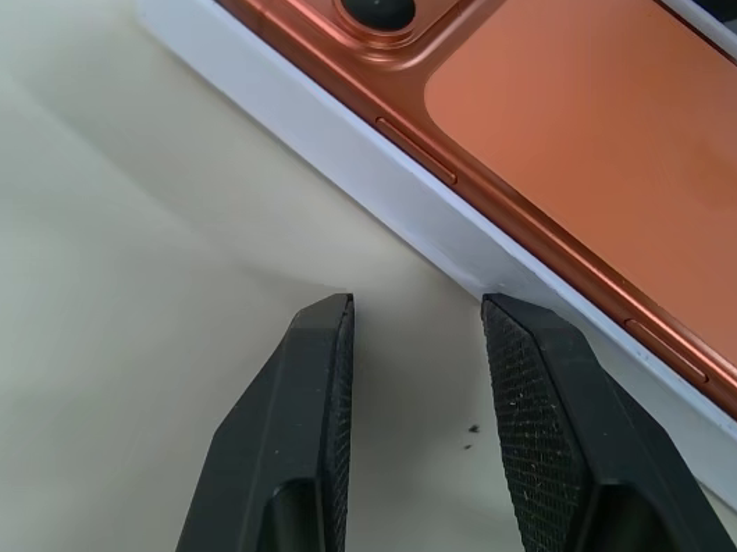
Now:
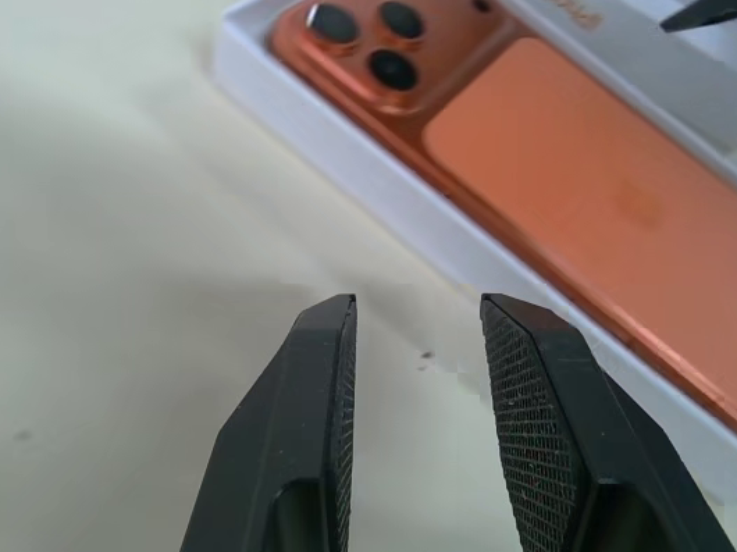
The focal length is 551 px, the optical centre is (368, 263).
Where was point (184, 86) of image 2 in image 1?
[112, 33]
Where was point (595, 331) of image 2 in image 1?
[664, 369]
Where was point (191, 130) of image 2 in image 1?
[121, 94]
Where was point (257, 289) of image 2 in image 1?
[208, 313]
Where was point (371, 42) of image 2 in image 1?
out of view
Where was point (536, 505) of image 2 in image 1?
on the gripper
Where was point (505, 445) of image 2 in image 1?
on the gripper
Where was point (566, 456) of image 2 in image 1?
on the gripper
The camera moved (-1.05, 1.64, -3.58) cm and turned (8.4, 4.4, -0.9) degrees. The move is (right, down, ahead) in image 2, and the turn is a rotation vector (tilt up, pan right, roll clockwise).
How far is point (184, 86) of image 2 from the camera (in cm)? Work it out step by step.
Same point in image 1: (112, 33)
Lens distortion: small
Corrected for the turn = (112, 33) rotated by (-8.4, -4.4, 0.9) degrees = (76, 112)
Disparity in x = 76 - 184 = -108 px
Pixels from centre = 76 - 368 = -292 px
Depth = (focal length * move right - pixels from centre * move ahead) / disparity = (551 * (-1.05) - (-292) * (-3.58)) / (-108) = (-578.55 - 1045.36) / (-108) = -1623.91 / (-108) = 15.0 cm
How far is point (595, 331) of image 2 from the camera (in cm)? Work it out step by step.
Same point in image 1: (664, 369)
Lens distortion: small
Corrected for the turn = (664, 369) rotated by (-8.4, -4.4, 0.9) degrees = (620, 454)
Disparity in y = 454 - 331 = 123 px
Pixels from centre = 454 - 263 = 191 px
Depth = (focal length * move down - pixels from centre * move ahead) / disparity = (551 * 1.64 - 191 * (-3.58)) / 123 = (903.64 - (-683.78)) / 123 = 1587.42 / 123 = 12.9 cm
